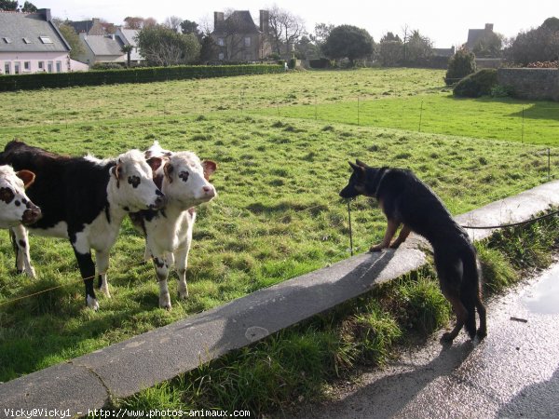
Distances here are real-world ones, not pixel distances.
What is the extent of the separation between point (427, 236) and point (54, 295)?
4.09 meters

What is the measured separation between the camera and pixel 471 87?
3047cm

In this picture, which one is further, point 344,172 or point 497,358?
point 344,172

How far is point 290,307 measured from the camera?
501 cm

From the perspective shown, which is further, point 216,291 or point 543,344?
point 216,291

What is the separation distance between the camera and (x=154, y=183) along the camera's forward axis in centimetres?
552

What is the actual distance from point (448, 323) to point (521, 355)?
783 mm

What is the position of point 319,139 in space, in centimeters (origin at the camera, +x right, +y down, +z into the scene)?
(119, -212, 1603)

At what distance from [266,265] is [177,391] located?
3014 millimetres

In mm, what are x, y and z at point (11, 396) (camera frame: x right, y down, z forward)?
(-1831, 1277, 3641)

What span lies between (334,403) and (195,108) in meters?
22.1

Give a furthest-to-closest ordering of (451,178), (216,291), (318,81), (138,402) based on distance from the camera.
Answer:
(318,81), (451,178), (216,291), (138,402)

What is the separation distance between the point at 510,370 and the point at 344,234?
376 cm

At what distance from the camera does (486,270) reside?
6383 mm

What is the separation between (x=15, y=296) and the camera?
19.9ft

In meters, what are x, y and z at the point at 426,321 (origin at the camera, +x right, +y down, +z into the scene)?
(1.50, 1.15, 5.45)

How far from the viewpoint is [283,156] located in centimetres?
1370

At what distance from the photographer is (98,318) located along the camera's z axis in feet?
18.2

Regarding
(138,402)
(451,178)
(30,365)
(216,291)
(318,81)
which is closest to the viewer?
(138,402)

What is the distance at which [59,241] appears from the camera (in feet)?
26.2

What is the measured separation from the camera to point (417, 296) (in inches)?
220

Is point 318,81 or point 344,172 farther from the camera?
point 318,81

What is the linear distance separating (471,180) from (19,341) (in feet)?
29.9
